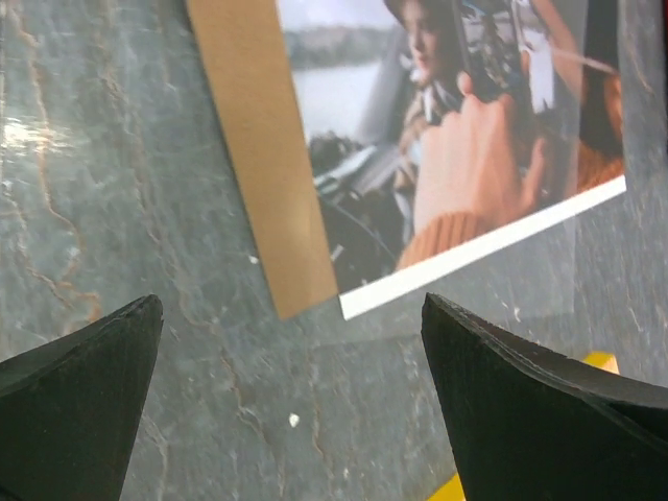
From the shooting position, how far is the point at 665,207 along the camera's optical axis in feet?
1.89

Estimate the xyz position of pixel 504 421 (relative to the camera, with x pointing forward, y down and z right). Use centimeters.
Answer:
(9.4, 3.5, 3.4)

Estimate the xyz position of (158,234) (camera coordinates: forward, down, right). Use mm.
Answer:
(224, -8, -90)

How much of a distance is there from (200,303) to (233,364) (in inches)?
1.55

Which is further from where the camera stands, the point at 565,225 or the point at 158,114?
the point at 565,225

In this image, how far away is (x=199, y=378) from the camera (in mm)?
234

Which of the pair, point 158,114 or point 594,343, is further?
point 594,343

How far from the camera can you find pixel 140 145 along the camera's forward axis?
220mm

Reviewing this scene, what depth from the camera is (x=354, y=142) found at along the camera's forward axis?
28.7cm

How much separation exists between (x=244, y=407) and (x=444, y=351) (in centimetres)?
15.5

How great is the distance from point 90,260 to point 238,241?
0.08 metres

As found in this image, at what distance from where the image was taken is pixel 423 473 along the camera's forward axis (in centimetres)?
32.5

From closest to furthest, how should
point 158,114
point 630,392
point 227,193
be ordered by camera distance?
point 630,392, point 158,114, point 227,193

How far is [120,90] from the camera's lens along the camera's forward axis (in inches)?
8.50

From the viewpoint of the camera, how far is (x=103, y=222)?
20.9 centimetres

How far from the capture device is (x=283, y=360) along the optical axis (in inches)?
10.36

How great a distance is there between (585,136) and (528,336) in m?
0.20

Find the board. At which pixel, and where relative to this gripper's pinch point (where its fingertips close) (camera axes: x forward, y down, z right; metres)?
(265, 156), offset (0.102, -0.071, -0.024)
